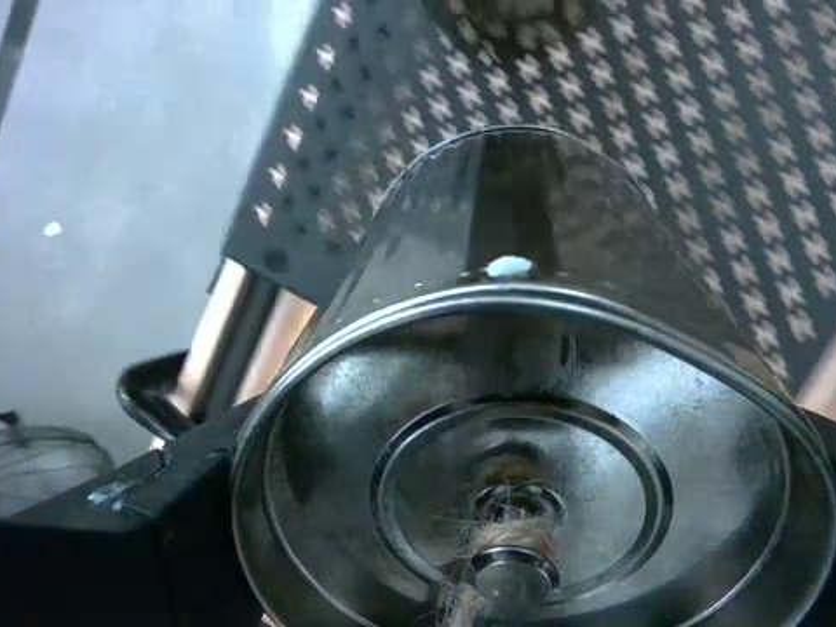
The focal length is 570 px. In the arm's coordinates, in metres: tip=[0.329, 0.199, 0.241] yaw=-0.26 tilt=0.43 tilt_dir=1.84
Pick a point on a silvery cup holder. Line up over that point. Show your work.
Silvery cup holder: at (528, 434)
Spot straight below the gripper: (512, 418)
Error right in the image ≈ 0.006 m
Error up in the image ≈ 0.001 m
Image right, in the arm's axes = (cos(yaw), sin(yaw)) = (cos(-0.26), sin(-0.26)) = (0.966, -0.257)
Image up, in the arm's axes = (-sin(yaw), cos(yaw)) = (0.257, 0.966)
Move = error right × image right + error up × image up = 0.006 × (0.966, -0.257) + 0.001 × (0.257, 0.966) = (0.006, -0.001) m
New position = tip + move = (0.329, 0.199) + (0.006, -0.001) = (0.335, 0.198) m
Distance to move = √(0.006² + (-0.001)²) = 0.006 m
Lined up before the move (within 0.02 m)? 0.006 < 0.02, so yes
